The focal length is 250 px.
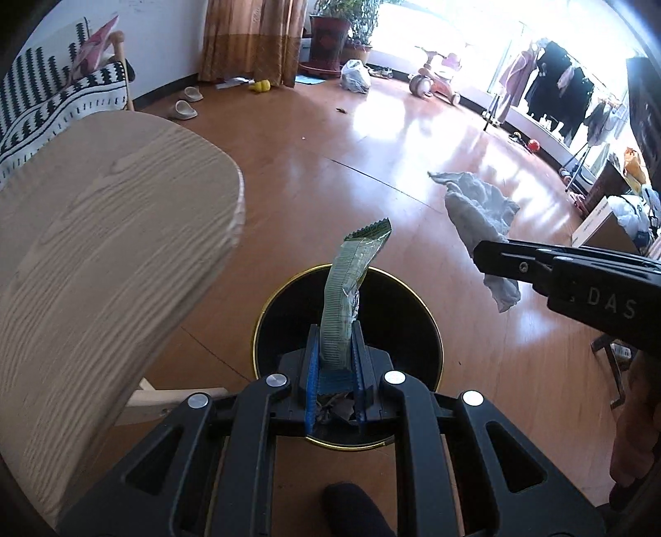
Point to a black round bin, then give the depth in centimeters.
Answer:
(407, 306), 35.9 centimeters

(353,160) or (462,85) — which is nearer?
(353,160)

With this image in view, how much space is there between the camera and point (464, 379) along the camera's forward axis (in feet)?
1.75

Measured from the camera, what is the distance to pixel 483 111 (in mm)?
2133

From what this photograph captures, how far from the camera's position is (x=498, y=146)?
64.72 inches

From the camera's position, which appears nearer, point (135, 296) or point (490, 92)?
point (135, 296)

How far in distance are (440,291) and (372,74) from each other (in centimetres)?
250.5

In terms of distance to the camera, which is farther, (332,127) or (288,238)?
(332,127)

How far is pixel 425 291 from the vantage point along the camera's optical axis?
0.66m

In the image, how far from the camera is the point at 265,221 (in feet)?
2.36

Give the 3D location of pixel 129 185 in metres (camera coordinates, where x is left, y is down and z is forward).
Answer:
(0.146, -0.060, 0.134)

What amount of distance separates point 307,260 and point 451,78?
100.44 inches

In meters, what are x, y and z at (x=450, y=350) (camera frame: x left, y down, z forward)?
(-0.305, 0.212, 0.576)

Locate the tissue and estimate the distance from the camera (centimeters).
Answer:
(475,215), 13.0 centimeters

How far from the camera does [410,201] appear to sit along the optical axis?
2.880ft

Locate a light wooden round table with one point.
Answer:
(95, 231)

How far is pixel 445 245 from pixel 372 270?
21.21 inches

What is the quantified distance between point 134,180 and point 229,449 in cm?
18.5

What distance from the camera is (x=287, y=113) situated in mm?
1173

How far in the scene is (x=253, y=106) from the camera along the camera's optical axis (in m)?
1.20
